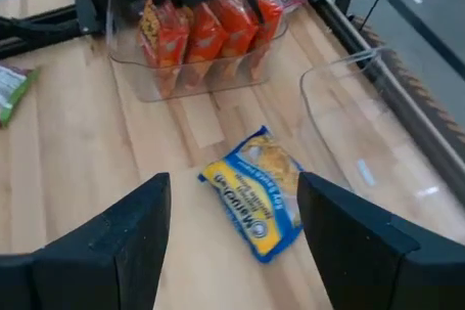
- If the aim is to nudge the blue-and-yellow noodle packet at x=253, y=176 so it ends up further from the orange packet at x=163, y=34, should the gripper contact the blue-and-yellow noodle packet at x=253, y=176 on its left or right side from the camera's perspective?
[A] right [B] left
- [B] left
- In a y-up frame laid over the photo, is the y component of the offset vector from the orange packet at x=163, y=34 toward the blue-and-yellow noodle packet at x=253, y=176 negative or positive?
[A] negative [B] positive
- [A] negative
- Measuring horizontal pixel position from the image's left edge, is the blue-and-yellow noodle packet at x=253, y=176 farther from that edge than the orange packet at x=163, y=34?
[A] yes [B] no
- [A] yes
